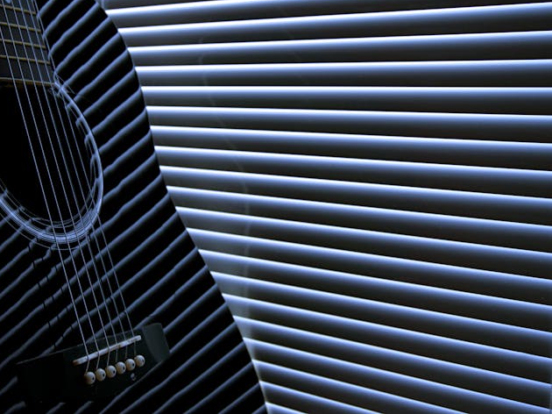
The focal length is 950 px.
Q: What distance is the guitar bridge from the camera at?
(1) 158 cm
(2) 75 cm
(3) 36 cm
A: (2)
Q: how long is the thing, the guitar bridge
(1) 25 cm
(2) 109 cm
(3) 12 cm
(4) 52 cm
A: (3)
